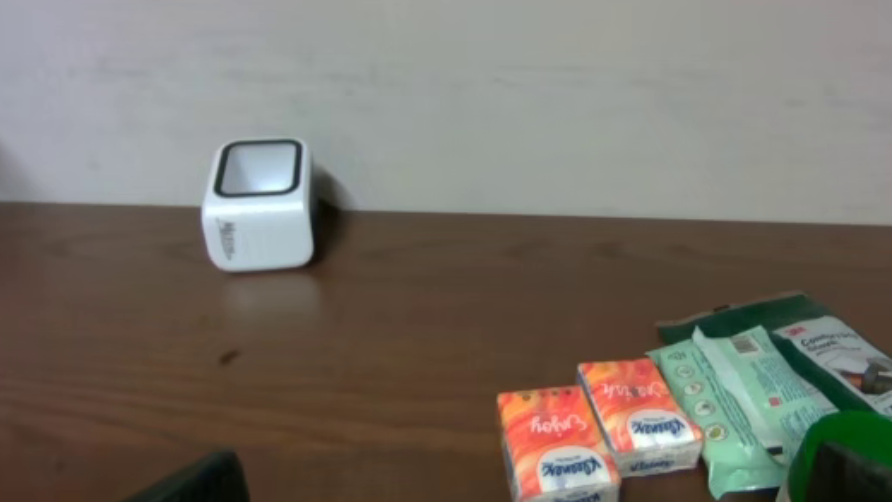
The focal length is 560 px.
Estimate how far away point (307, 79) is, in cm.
55.5
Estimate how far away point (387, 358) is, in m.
0.397
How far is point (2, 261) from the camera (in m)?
0.503
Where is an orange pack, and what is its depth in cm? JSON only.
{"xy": [562, 472], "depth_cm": 27.7}
